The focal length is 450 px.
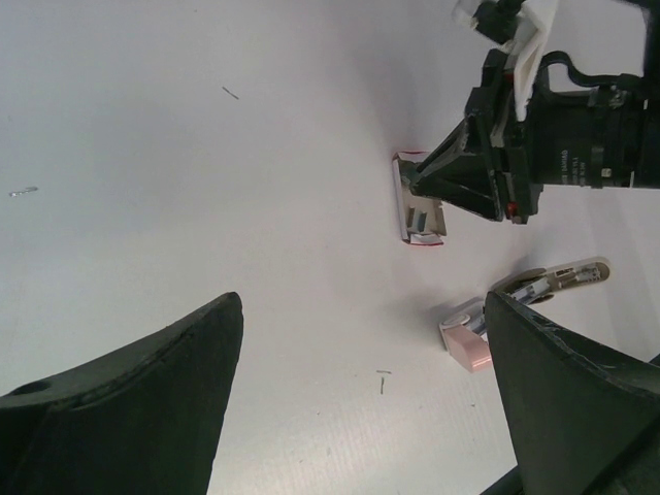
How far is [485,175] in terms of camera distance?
0.294 meters

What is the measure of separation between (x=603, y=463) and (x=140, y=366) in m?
0.086

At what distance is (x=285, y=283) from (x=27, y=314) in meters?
0.142

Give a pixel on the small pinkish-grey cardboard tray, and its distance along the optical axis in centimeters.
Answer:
(422, 218), 36.5 centimeters

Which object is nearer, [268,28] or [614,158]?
[614,158]

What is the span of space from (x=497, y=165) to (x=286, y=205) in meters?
0.145

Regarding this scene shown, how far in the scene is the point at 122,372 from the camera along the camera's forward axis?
0.281 ft

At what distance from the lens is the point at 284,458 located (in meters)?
0.289

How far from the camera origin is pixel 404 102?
0.380 metres

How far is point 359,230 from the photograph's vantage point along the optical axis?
0.341 metres

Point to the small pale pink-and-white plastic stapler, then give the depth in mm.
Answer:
(467, 345), 302 mm

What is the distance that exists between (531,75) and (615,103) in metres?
0.049

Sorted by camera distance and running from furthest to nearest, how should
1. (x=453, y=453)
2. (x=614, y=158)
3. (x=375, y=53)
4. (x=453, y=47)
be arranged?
1. (x=453, y=47)
2. (x=375, y=53)
3. (x=453, y=453)
4. (x=614, y=158)

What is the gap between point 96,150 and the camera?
27.1cm

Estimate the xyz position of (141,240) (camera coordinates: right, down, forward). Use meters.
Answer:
(-0.110, -0.004, 0.273)

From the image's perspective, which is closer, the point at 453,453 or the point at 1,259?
the point at 1,259

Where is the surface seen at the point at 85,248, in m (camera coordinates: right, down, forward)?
(-0.136, 0.000, 0.260)

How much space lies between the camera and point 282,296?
30.6cm

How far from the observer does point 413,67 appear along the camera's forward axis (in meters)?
0.392
